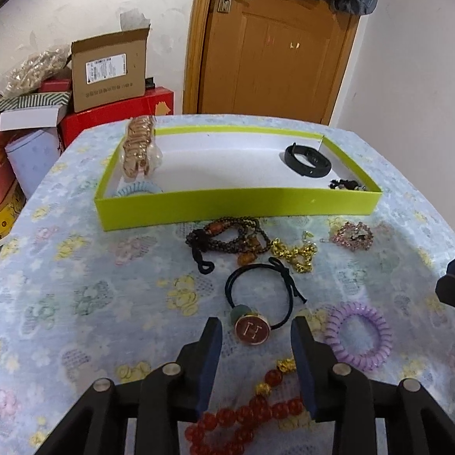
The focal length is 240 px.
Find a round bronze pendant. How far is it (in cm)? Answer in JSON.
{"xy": [251, 328], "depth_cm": 13.4}
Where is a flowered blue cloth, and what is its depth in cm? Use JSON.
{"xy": [80, 304], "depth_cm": 13.0}
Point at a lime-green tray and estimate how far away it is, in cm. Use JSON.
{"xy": [119, 212], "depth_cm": 16.5}
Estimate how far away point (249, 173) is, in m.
0.258
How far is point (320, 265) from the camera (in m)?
0.187
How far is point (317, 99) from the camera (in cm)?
110.5
